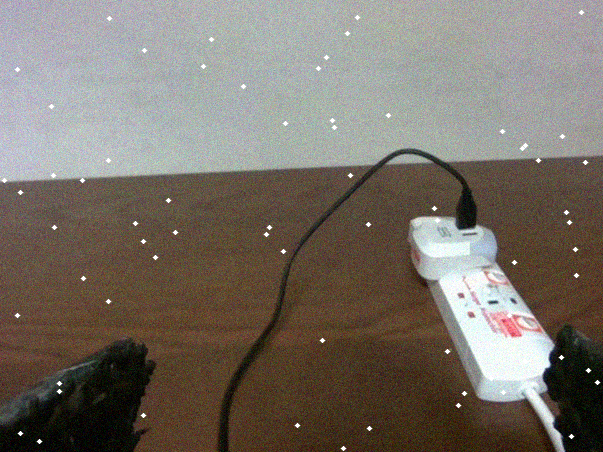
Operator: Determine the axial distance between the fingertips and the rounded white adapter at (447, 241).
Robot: 24.1 centimetres
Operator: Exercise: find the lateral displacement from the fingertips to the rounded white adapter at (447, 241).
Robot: right: 9.4 centimetres
